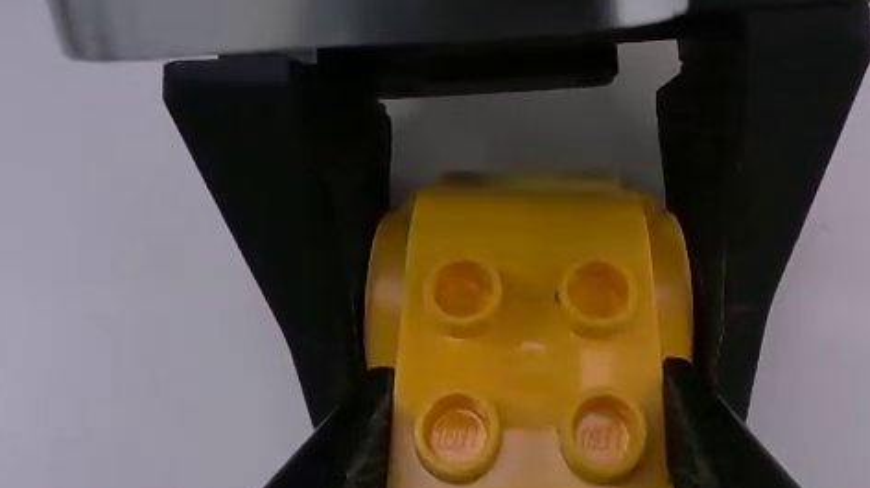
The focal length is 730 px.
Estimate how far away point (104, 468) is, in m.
0.136
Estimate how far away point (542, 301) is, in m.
0.092
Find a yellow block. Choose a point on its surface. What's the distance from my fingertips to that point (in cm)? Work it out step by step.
Where the fingertips would meet: pixel (531, 406), depth ≈ 9.5 cm
Yellow block: pixel (529, 299), depth ≈ 9.2 cm
Ahead = object depth - fingertip depth = 9.2 - 9.5 = -0.3 cm
Right of the fingertips ≈ 0.0 cm
Down from the fingertips ≈ -1.5 cm
Straight-line distance = sqrt(ahead^2 + right^2 + down^2) = sqrt((-0.3)^2 + 0.0^2 + (-1.5)^2) = 1.5 cm
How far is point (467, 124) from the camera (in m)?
0.174
